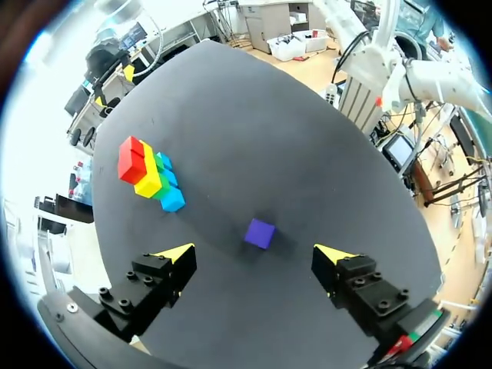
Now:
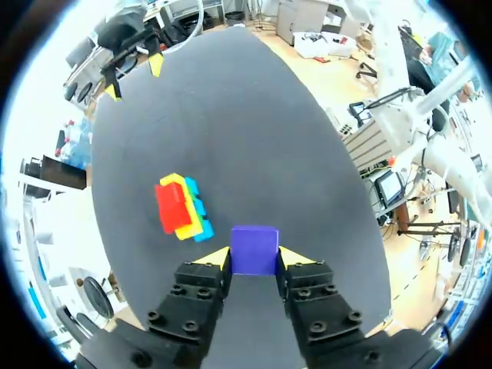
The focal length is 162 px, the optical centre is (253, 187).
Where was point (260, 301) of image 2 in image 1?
[250, 287]
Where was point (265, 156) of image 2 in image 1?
[230, 118]
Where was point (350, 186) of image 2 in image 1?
[332, 122]
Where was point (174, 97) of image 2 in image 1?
[154, 104]
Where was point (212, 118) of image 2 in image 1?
[183, 107]
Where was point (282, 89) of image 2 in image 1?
[242, 68]
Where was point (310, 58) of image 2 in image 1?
[290, 60]
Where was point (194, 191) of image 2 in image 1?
[166, 164]
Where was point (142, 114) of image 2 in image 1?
[130, 125]
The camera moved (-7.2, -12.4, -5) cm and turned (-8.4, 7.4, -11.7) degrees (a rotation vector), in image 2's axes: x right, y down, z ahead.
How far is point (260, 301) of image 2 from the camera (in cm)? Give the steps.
Match in image 1: (250, 287)
Lens distortion: too large to triangulate
Depth by eye ≈ 27.0 cm
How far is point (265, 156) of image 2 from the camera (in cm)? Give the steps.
Match in image 1: (230, 118)
Lens distortion: too large to triangulate
Depth by eye ≈ 31.4 cm
